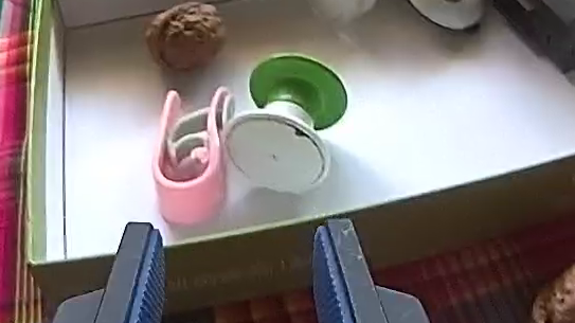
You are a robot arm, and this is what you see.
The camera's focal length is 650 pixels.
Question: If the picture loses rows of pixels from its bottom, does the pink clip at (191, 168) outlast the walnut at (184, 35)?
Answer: No

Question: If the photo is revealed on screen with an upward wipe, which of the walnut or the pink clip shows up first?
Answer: The pink clip

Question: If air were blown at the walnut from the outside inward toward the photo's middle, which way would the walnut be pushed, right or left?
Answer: Right

